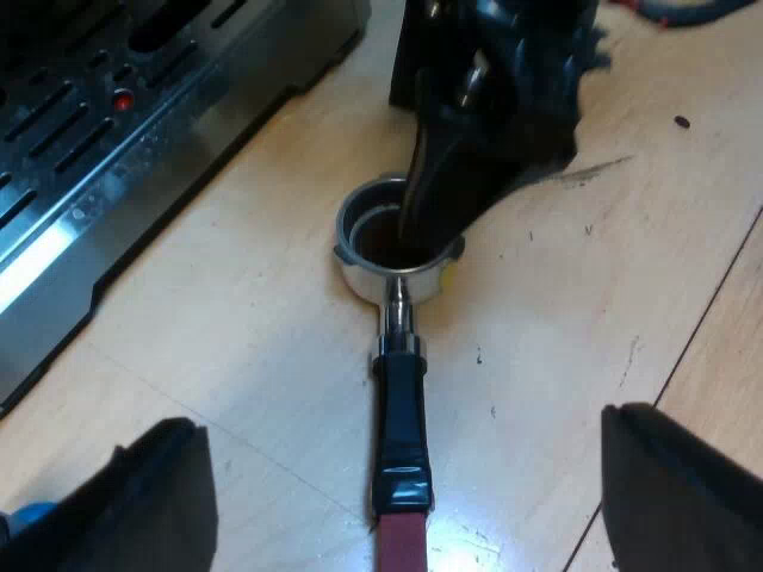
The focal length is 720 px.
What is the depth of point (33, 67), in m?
0.35
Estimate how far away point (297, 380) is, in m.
0.35
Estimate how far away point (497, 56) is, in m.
0.21
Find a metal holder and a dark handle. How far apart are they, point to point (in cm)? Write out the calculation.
Metal holder: at (394, 277), depth ≈ 33.0 cm
Dark handle: at (401, 473), depth ≈ 30.4 cm
Gap in the image plane ≈ 8.4 cm
Depth gap = 33.0 - 30.4 = 2.6 cm
Total distance = √(gap in the image plane² + depth gap²) = √(8.4² + 2.6²) = 8.8 cm
